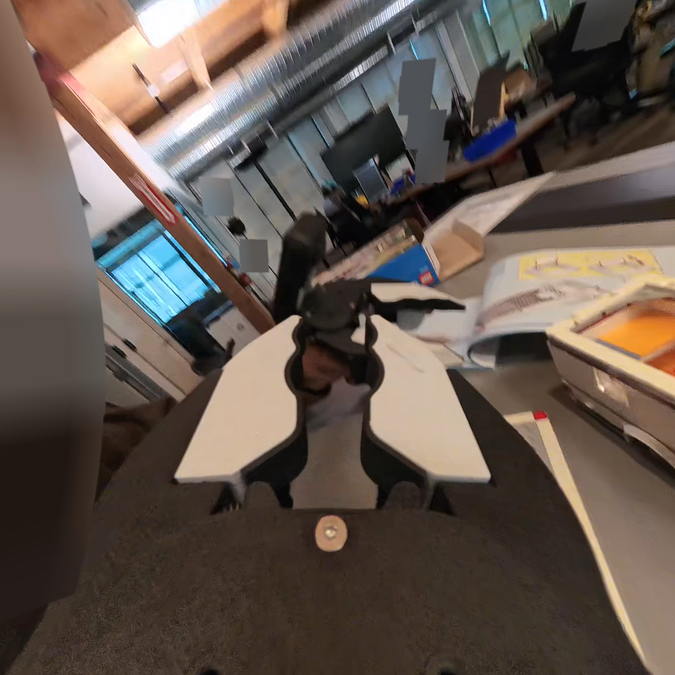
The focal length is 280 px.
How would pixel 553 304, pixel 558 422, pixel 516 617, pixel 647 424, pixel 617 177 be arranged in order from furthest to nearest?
pixel 617 177 → pixel 553 304 → pixel 558 422 → pixel 647 424 → pixel 516 617

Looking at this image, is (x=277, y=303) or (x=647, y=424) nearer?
(x=647, y=424)

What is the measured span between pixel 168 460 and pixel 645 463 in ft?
0.755

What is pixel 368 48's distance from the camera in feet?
14.289

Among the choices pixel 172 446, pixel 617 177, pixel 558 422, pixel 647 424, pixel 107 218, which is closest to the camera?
pixel 172 446

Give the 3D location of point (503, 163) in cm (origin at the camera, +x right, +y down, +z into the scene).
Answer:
(249.8, -262.0, 425.9)

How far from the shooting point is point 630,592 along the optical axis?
12.5 cm

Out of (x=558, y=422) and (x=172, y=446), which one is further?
(x=558, y=422)

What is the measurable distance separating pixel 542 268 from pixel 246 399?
309 millimetres

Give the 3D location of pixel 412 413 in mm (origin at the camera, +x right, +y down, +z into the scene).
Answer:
(21, 21, 78)

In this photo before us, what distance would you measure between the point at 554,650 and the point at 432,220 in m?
3.367

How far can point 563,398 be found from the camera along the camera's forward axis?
0.208m

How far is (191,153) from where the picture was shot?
13.296ft

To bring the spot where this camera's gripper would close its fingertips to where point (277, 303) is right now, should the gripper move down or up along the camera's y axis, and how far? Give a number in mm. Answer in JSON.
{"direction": "up", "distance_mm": 23}

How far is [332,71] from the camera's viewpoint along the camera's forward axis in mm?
4300

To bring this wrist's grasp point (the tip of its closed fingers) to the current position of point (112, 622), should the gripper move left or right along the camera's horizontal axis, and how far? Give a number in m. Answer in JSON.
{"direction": "left", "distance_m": 0.031}

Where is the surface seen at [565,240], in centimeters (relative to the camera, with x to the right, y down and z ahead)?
(28.8, -12.2, 35.7)

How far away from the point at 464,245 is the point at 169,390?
141.77 inches

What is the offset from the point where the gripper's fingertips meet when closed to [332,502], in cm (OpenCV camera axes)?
(-0.3, 15.7, 11.0)

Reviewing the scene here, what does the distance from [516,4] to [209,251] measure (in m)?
6.303

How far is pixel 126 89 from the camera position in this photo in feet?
10.268

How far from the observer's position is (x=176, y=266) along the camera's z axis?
14.051ft

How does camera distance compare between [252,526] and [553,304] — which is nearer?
[252,526]

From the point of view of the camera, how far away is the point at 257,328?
122.29 inches

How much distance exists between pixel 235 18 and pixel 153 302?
3612 millimetres

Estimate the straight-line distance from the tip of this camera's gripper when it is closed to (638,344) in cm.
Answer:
16.9

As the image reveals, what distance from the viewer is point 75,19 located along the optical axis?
2.149 metres
